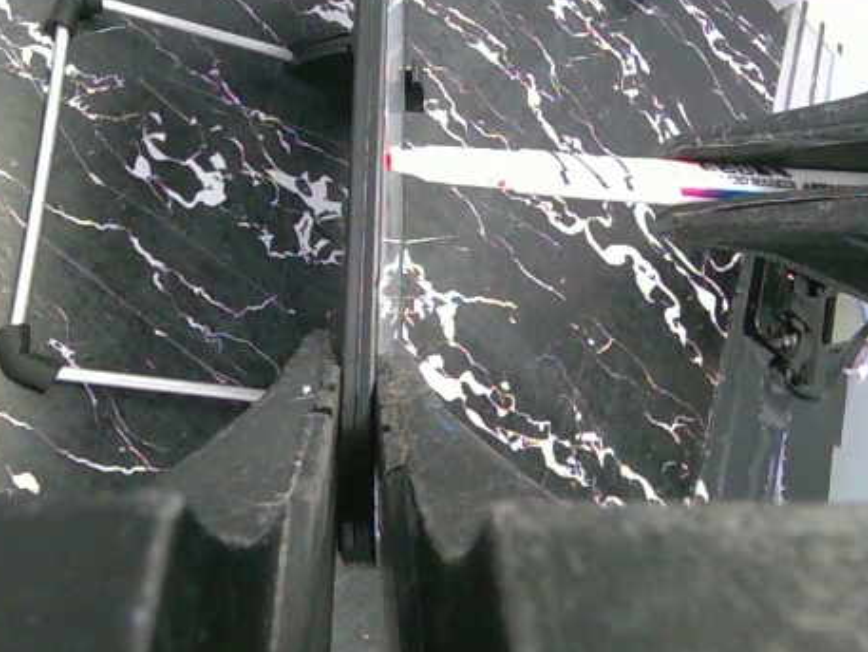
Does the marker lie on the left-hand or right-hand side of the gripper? Right, as far as I can tell.
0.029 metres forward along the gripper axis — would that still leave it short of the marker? Yes
